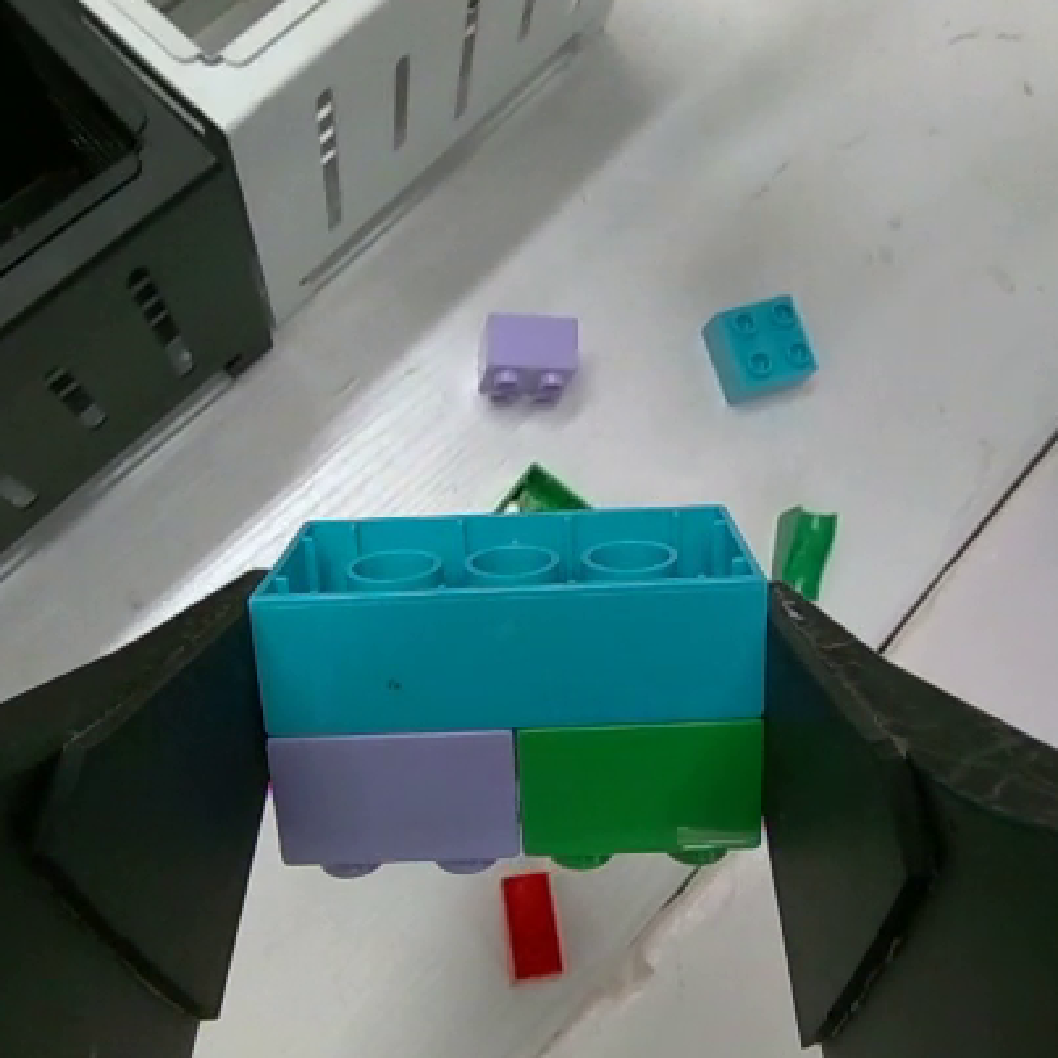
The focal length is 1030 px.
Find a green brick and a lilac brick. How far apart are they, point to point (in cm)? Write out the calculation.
Green brick: at (620, 788), depth: about 13.3 cm
Lilac brick: at (529, 358), depth: about 35.6 cm
Offset in the image plane: about 8.5 cm
Depth offset = 35.6 - 13.3 = 22.3 cm
Distance = sqrt(offset in the image plane^2 + depth offset^2) = sqrt(8.5^2 + 22.3^2) = 23.9 cm
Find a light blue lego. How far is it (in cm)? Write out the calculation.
Position in the image: (581, 618)
Opposite edges: (254, 632), (765, 611)
Size in the image = sqrt((765 - 254)^2 + (632 - 611)^2) = 511 px
Actual size: about 6.4 cm
Distance from the camera = focal length * actual size / size in the image = 1030 * 6.4 / 511 = 12.9 cm
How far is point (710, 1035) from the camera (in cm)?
34.6
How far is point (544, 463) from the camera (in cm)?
38.2
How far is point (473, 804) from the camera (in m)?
0.134
